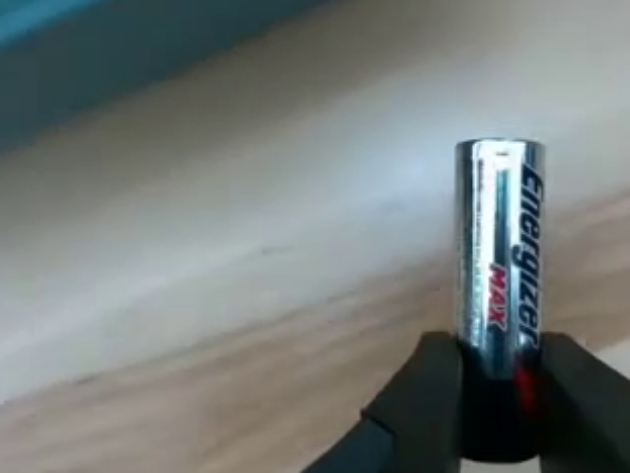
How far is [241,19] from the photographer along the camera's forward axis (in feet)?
0.385

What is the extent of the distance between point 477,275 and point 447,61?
52 mm

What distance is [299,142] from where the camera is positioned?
13.0 centimetres

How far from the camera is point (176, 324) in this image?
0.132 meters

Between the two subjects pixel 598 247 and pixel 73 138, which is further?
pixel 73 138

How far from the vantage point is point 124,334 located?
0.134 metres

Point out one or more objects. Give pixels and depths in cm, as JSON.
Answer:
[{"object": "silver battery", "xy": [499, 259], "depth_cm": 9.0}]

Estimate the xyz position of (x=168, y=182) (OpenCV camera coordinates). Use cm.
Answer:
(-2.8, -1.0, 13.4)

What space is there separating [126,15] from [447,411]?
0.067 m

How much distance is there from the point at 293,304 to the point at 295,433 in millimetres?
25

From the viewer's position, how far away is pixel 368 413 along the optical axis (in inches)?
3.00

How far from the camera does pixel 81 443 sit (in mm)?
134

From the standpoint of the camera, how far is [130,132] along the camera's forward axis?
136 mm

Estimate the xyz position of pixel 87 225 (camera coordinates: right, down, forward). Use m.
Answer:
(-0.043, -0.002, 0.136)

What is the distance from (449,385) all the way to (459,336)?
14mm

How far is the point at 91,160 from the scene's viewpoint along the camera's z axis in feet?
0.450
